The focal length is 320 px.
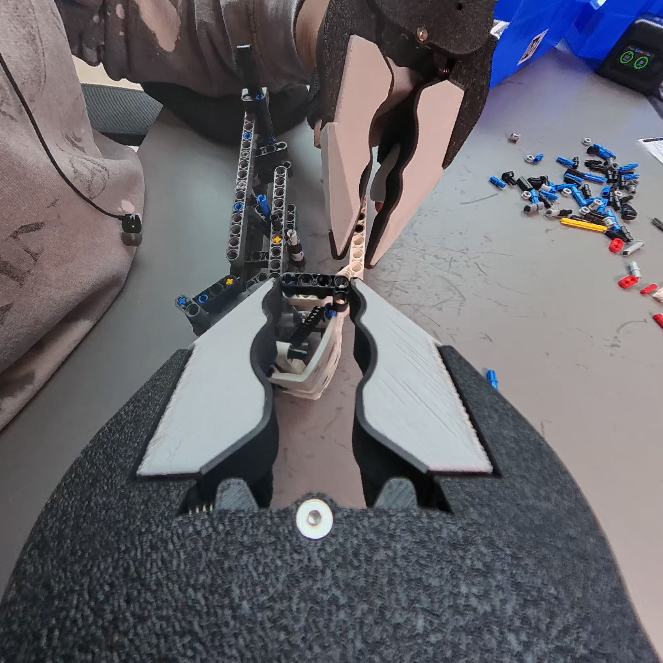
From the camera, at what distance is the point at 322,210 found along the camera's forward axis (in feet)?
0.873

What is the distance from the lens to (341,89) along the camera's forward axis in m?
0.145

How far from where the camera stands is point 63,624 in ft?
0.137

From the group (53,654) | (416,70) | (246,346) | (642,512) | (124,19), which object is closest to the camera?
(53,654)

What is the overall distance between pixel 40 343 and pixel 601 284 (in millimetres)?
399

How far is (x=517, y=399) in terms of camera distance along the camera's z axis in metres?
0.214

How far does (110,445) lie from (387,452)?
0.192 feet

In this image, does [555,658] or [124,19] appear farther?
[124,19]

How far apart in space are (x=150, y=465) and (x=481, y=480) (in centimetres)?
6.5

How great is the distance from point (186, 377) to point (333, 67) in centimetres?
15.3

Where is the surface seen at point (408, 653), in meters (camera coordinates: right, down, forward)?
(0.009, 0.039, 0.042)

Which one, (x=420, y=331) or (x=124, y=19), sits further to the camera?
(x=124, y=19)

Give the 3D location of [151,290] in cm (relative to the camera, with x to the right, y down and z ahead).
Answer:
(-12.4, -2.9, 21.2)

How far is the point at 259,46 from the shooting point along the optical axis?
233mm

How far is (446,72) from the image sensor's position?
6.42 inches

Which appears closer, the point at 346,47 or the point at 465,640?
the point at 465,640

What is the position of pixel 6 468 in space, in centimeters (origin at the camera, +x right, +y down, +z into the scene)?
(-16.6, 6.9, 15.9)

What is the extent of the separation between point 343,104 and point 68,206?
165 millimetres

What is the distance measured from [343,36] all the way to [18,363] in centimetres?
23.8

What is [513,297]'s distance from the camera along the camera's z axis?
0.819 ft

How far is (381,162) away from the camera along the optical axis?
20.6 centimetres

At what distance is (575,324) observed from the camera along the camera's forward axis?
0.806ft

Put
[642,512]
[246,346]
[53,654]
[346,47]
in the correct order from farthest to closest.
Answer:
1. [642,512]
2. [346,47]
3. [246,346]
4. [53,654]
